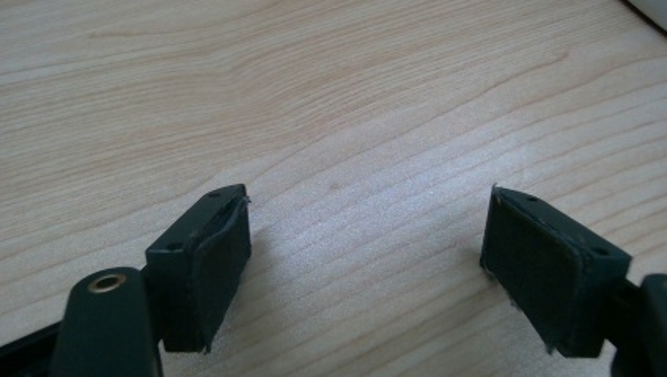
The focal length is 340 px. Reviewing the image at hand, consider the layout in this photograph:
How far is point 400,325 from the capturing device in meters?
0.10

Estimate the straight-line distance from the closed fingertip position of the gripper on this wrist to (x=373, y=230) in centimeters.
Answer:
0.8

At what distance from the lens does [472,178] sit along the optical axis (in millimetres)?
126

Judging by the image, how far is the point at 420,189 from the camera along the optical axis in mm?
124

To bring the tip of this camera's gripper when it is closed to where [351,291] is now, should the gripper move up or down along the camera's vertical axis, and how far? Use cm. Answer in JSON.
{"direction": "down", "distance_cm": 2.5}

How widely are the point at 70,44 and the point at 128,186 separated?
8.1 cm

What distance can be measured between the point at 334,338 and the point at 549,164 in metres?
0.10

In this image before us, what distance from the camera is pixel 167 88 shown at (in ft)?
0.46

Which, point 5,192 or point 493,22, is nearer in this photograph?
point 5,192

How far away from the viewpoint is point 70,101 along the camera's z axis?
0.443ft

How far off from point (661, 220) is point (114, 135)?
0.20 metres

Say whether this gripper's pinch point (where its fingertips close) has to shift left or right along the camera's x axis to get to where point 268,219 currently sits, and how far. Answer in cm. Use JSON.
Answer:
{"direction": "left", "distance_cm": 3.2}

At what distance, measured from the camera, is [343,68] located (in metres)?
0.15

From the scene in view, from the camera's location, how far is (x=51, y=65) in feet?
0.47

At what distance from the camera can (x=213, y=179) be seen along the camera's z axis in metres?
0.12

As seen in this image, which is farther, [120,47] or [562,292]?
[120,47]

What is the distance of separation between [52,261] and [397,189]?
4.57 inches

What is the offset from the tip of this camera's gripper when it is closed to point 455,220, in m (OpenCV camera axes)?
(0.033, 0.004, 0.005)

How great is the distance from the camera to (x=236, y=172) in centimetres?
12.4

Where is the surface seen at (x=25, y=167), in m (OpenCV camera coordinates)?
(-0.110, -0.008, 0.121)

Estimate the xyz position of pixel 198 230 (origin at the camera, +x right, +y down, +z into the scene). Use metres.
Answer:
(-0.028, 0.009, 0.072)

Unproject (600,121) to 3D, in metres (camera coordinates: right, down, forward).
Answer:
(0.110, -0.028, 0.139)

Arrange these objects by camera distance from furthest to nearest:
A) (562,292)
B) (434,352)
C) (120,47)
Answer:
(120,47)
(434,352)
(562,292)

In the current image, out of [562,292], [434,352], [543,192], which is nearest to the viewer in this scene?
[562,292]

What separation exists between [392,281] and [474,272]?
0.089 feet

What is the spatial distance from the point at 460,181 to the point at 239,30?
11.8cm
